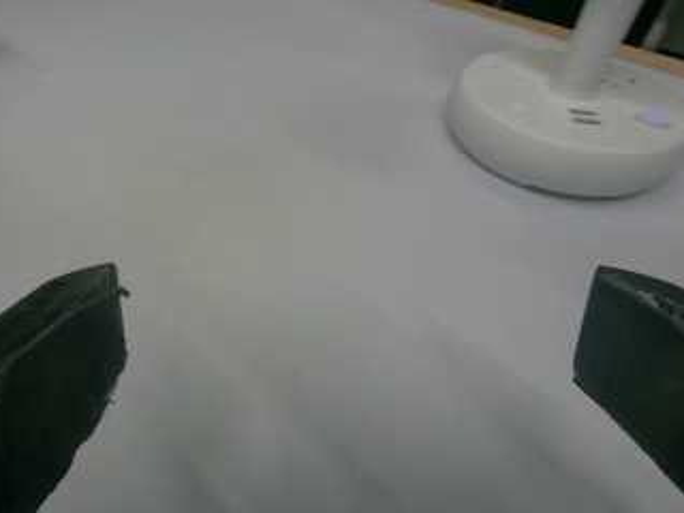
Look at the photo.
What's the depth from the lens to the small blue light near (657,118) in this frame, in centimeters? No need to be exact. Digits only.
24
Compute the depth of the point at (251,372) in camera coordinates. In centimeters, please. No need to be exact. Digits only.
15
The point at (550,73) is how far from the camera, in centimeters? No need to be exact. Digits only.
27
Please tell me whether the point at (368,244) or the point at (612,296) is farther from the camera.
point at (368,244)
